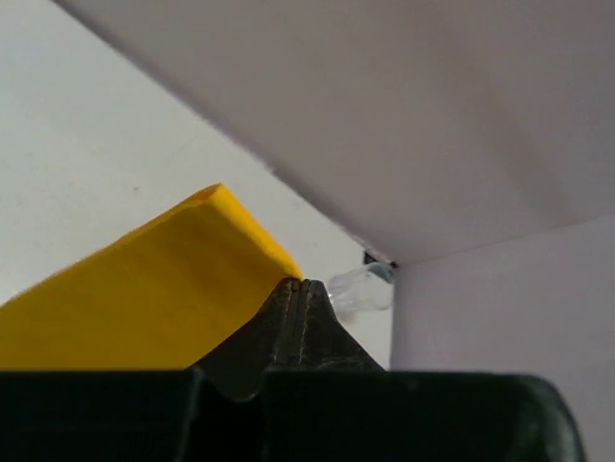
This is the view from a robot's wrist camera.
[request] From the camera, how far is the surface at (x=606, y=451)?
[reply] Approximately 69.4 cm.
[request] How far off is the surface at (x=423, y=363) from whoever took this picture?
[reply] Approximately 94.9 cm.
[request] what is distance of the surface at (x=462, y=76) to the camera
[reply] Approximately 63.5 cm.
